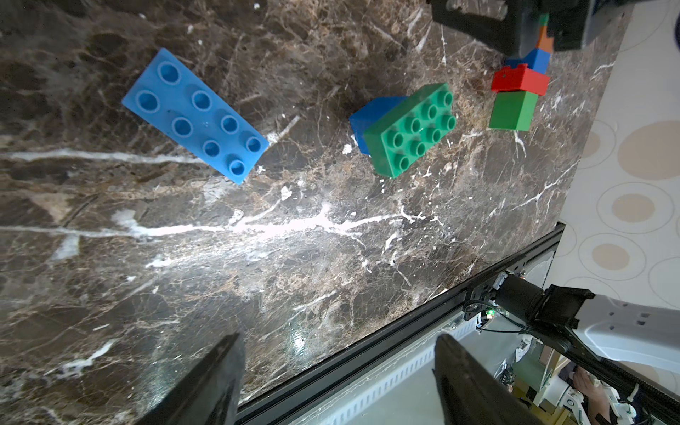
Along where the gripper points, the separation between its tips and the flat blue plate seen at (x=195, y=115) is seven centimetres.
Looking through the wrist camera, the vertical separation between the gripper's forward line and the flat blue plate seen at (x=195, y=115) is seven centimetres up.
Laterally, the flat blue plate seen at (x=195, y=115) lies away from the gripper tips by seven centimetres to the left.
